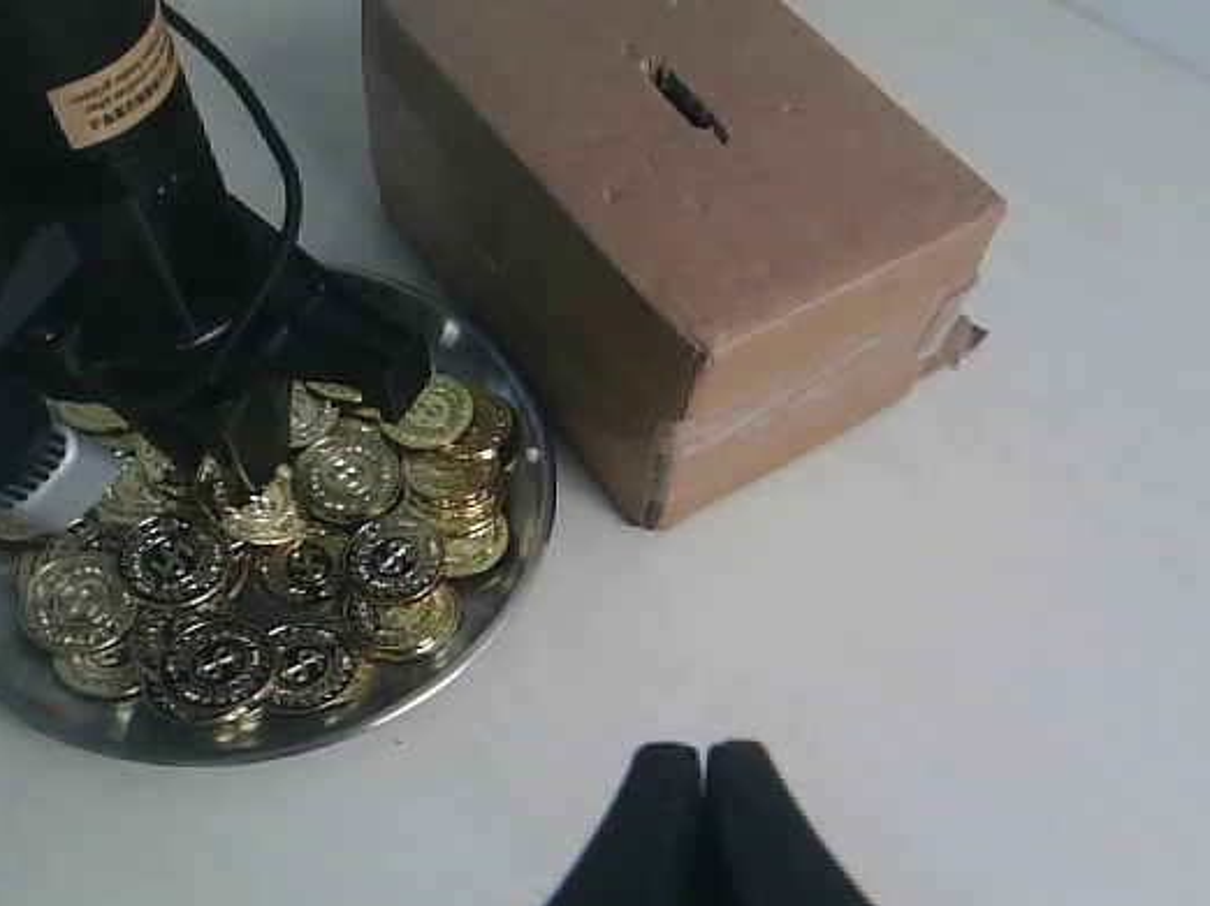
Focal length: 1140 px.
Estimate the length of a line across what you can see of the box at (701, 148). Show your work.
True size: about 16.2 cm
Edges: (481, 319), (833, 47)
Apparent size = sqrt((833 - 481)^2 + (319 - 47)^2) = 445 px
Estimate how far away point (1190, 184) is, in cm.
57.2
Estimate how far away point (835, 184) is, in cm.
37.2
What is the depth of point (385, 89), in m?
0.412
